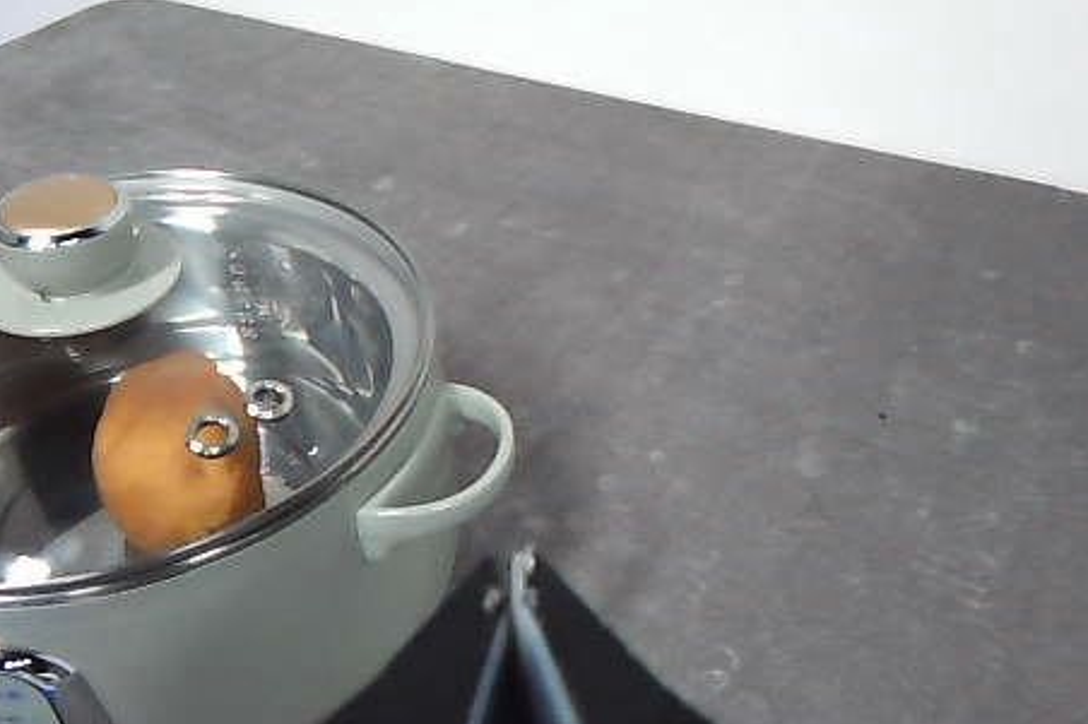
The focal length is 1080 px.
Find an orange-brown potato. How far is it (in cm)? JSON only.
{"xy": [169, 496], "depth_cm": 39.8}
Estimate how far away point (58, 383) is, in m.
0.468
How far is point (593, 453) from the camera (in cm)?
54.5
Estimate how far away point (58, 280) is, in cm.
35.6
